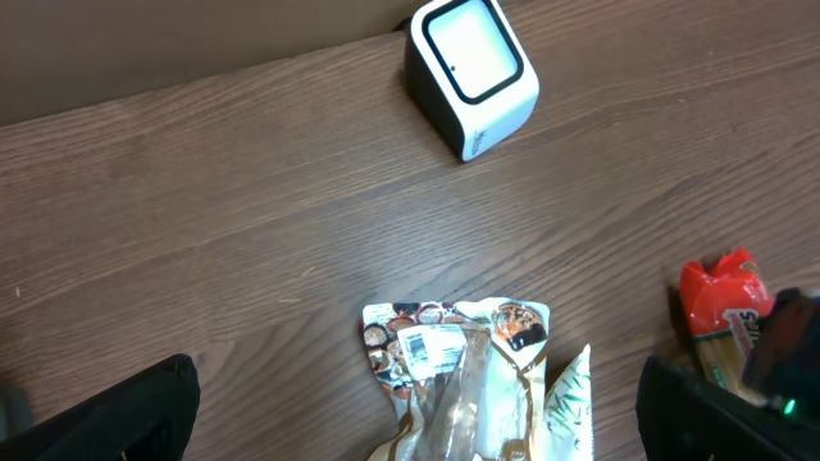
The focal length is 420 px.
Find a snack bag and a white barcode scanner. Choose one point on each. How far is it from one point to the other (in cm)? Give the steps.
Snack bag: at (456, 354), depth ≈ 31.4 cm
White barcode scanner: at (470, 77), depth ≈ 35.0 cm
Gap in the image plane ≈ 22.3 cm
Depth gap = 35.0 - 31.4 = 3.6 cm
Straight-line distance = √(gap in the image plane² + depth gap²) = √(22.3² + 3.6²) = 22.6 cm
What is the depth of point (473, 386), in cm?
31.1
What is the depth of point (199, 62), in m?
0.390
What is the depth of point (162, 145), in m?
0.384
